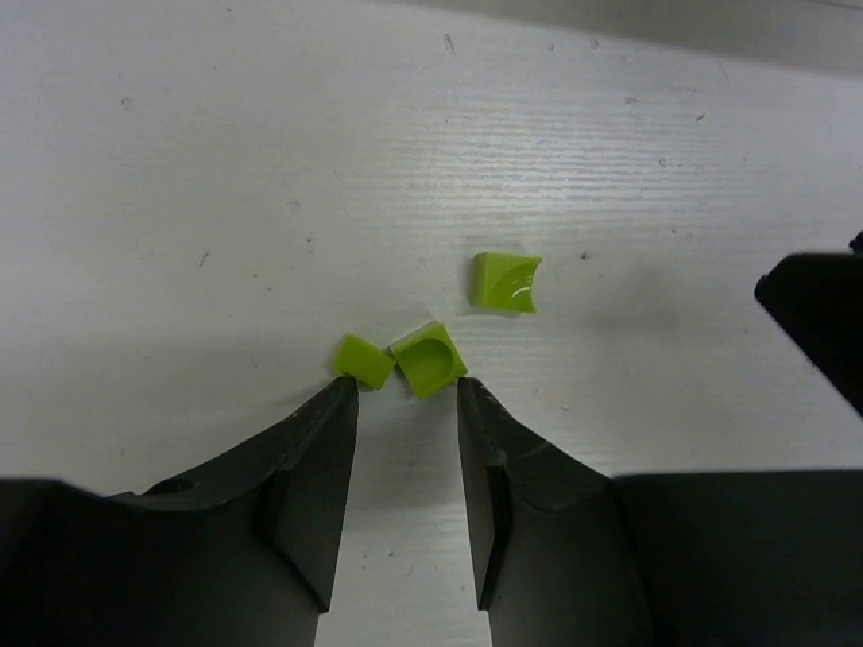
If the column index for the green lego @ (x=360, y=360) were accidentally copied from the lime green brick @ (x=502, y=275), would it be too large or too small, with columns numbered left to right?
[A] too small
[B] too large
[B] too large
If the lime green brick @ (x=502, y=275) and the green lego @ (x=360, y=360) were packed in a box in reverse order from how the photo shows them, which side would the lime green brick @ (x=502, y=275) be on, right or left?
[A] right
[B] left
[B] left
